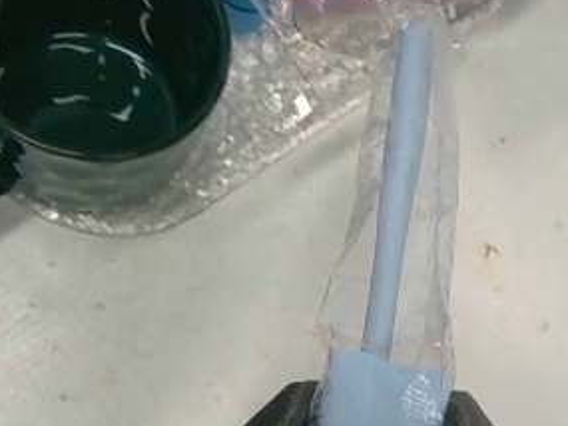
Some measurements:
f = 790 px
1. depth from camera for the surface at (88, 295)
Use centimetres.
33.4
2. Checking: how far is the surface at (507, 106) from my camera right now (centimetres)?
41.5
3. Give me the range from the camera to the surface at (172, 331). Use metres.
0.339
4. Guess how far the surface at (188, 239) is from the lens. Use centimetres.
35.1
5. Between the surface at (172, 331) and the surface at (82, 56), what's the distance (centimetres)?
11.8
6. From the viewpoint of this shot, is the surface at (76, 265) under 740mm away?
Yes.
